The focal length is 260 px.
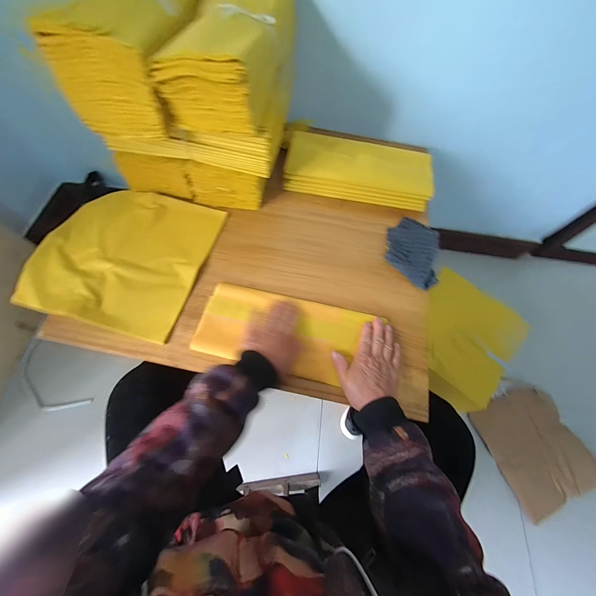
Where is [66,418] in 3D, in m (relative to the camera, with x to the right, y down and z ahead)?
(-0.746, 0.385, 0.842)

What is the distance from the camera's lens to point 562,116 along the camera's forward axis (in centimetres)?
72.2

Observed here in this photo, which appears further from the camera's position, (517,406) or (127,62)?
(517,406)

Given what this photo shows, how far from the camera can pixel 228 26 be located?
1.236 ft

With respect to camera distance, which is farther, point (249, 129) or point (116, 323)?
point (116, 323)

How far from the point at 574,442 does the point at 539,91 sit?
40.79 inches

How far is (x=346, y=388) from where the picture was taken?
40.6 centimetres

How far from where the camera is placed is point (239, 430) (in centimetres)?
34.0

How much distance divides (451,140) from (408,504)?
1.088m

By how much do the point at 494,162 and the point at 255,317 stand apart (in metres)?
1.007

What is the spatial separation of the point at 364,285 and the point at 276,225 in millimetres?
229

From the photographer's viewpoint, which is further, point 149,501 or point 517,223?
point 517,223

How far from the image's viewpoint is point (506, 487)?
774 millimetres

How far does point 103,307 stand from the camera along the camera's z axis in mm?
460

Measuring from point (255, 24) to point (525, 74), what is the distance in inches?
31.72

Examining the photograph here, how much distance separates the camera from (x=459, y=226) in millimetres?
1065

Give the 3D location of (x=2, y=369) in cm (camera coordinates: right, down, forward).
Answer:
(-90.7, 21.7, 80.3)

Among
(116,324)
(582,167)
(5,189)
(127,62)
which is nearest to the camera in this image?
(127,62)

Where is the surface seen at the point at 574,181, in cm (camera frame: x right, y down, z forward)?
(81.8, -34.7, 76.8)

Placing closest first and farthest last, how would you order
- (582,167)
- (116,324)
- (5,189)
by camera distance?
(116,324)
(582,167)
(5,189)

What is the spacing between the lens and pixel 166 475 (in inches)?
10.28

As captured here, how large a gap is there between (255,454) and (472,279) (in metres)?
1.128

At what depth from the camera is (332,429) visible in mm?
806
